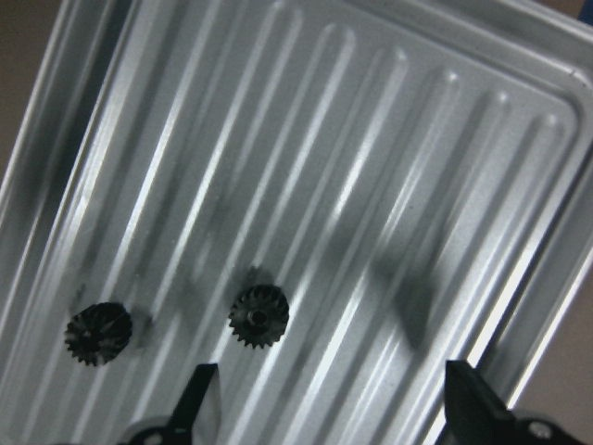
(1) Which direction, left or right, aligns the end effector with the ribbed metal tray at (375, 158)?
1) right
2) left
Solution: 1
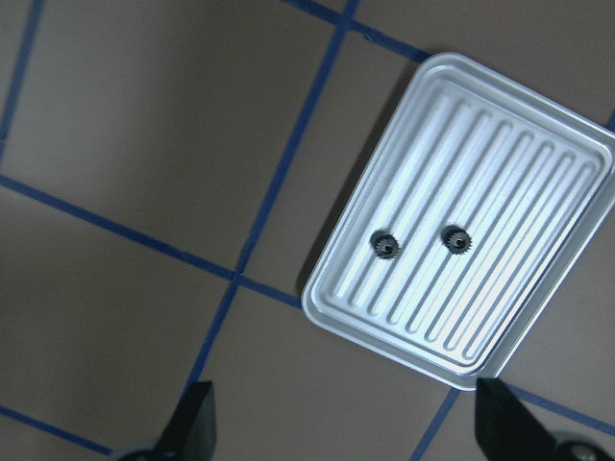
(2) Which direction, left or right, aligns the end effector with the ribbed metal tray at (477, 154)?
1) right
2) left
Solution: 1
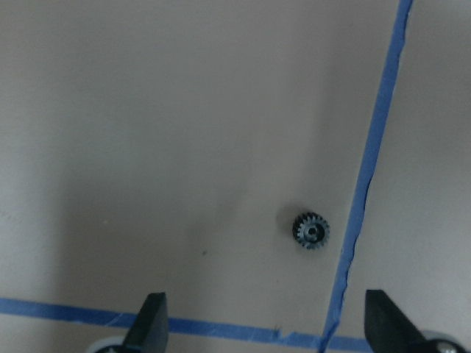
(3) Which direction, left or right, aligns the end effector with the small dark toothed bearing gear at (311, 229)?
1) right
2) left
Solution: 1
